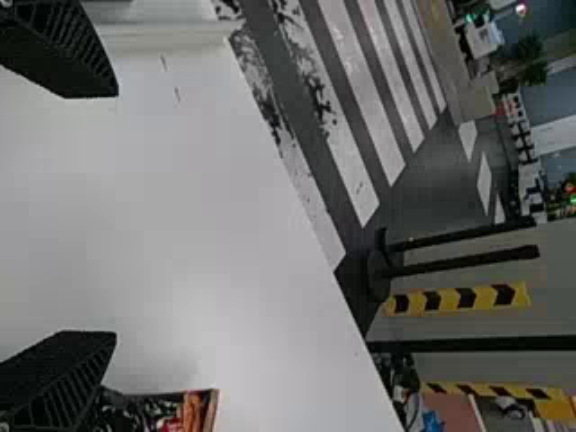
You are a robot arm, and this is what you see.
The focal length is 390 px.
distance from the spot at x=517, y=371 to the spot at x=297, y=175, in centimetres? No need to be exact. Approximately 166 centimetres.
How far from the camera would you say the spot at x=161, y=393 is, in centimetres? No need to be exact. Depth: 33 centimetres.
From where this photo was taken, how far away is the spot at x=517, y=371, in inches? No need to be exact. The spot at x=517, y=371 sits about 89 inches away.
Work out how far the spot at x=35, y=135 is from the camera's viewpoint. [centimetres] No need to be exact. Somewhere near 29 centimetres.
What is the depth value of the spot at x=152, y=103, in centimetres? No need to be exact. Close to 39 centimetres.
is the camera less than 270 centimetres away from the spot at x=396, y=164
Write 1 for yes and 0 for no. 0
